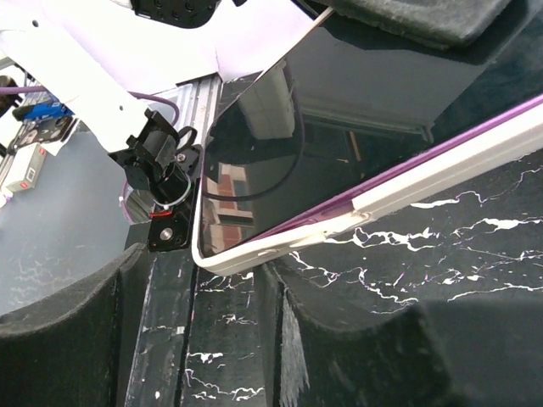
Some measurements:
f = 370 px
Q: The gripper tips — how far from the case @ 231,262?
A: About 30 millimeters.
